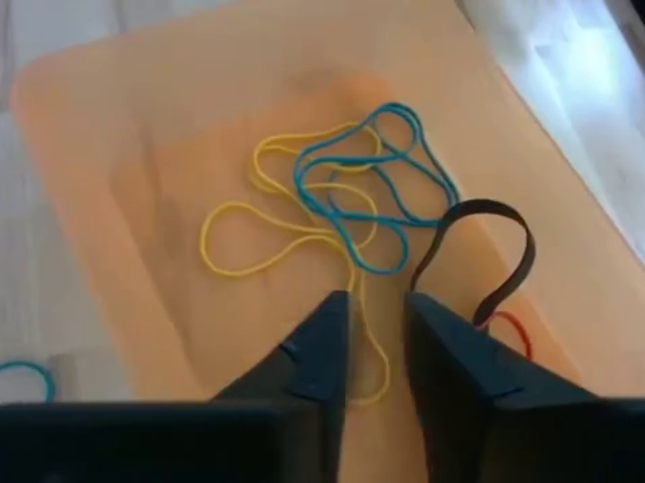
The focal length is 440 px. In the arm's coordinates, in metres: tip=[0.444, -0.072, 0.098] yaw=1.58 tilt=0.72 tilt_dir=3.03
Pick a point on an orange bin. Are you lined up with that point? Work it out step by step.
Orange bin: at (149, 106)
Where the gripper would land if it went straight down: (342, 356)
Gap right in the picture ≈ -0.105 m
Gap up in the picture ≈ 0.129 m
Picture right, in the arm's axes = (cos(yaw), sin(yaw)) = (cos(1.58), sin(1.58)) = (-0.009, 1.000)
Picture up, in the arm's axes = (-sin(yaw), cos(yaw)) = (-1.000, -0.009)
Move = gap right × picture right + gap up × picture up = -0.105 × (-0.009, 1.000) + 0.129 × (-1.000, -0.009) = (-0.128, -0.106) m
Goal = tip + move = (0.444, -0.072) + (-0.128, -0.106) = (0.316, -0.178) m
Length of the move = √((-0.128)² + (-0.106)²) = 0.166 m
Lined up (within 0.02 m)? 0.166 ≥ 0.02, so no
